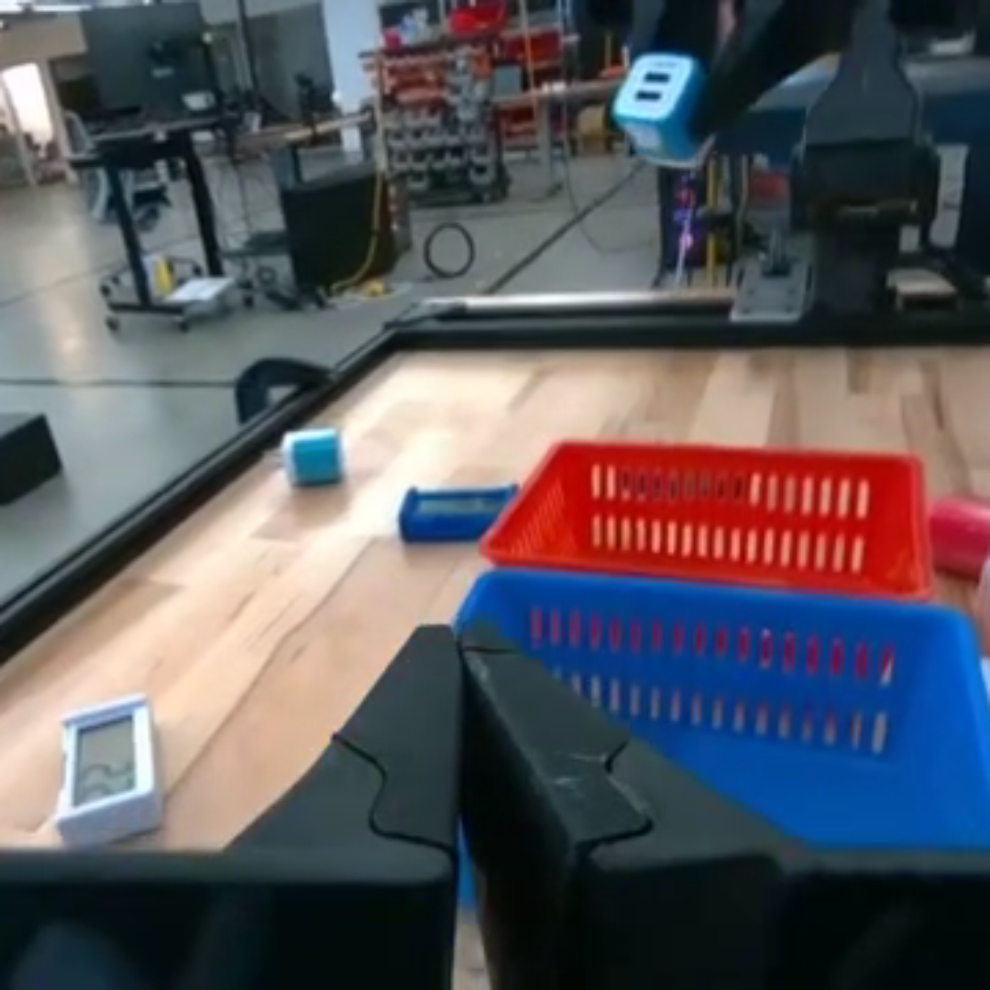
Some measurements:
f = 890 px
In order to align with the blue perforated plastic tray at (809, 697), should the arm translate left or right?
right
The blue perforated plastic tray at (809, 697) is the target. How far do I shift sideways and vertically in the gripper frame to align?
right by 5.3 inches; down by 4.1 inches
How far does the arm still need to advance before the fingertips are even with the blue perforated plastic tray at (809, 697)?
about 6.2 inches
